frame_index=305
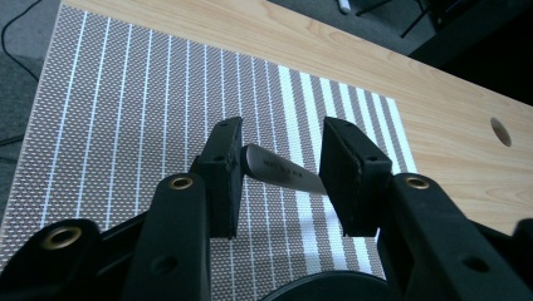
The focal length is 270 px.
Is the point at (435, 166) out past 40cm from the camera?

Nope.

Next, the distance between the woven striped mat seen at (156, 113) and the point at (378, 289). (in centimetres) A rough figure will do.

17cm.

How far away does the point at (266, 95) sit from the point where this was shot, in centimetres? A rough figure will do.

22cm.

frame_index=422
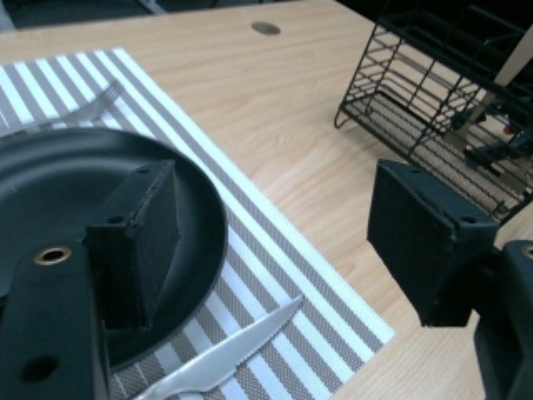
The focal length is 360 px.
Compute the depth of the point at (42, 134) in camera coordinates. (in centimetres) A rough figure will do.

30cm.

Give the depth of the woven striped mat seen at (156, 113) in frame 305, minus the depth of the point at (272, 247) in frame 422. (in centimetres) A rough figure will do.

-13cm.

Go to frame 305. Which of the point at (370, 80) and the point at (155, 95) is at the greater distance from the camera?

The point at (370, 80).

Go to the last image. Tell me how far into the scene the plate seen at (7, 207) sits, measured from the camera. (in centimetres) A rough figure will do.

27cm.

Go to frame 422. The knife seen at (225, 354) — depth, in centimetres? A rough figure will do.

23cm.

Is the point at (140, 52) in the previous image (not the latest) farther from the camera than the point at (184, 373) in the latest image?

Nope.

